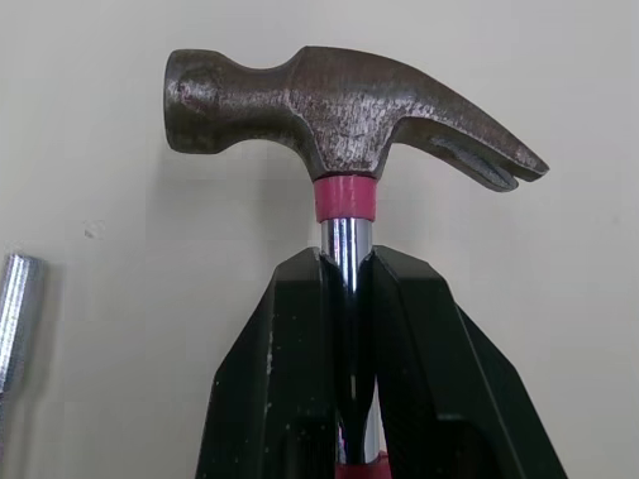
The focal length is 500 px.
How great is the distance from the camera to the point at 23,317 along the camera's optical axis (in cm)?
12.0

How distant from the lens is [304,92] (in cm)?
9.4

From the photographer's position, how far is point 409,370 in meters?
0.066

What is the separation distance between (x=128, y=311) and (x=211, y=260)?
2.5cm

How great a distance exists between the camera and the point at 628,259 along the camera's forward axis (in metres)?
0.148

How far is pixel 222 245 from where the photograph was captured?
0.133m

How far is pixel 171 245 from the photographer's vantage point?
0.433ft

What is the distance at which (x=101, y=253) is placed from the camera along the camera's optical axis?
13.0 centimetres

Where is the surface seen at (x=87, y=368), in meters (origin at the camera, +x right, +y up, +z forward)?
(-0.058, -0.032, 0.122)

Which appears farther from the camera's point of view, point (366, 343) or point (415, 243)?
point (415, 243)

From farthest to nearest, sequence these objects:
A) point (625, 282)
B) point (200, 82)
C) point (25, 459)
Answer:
point (625, 282) → point (25, 459) → point (200, 82)

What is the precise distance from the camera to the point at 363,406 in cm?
8.9

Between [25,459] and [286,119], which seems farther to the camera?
[25,459]

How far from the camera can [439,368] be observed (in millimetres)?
63

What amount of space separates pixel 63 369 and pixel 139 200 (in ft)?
0.154

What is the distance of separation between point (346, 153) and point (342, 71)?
16 millimetres

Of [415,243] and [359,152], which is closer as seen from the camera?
[359,152]

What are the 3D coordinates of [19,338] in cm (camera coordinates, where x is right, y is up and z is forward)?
(-7.3, -2.4, 11.8)

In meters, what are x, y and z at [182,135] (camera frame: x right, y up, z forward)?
(-0.027, 0.020, 0.095)

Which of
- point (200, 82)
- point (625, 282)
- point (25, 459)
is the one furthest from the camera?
point (625, 282)

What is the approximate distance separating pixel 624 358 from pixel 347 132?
107 mm

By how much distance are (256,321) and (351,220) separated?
30 mm

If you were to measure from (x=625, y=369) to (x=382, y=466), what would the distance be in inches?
3.56
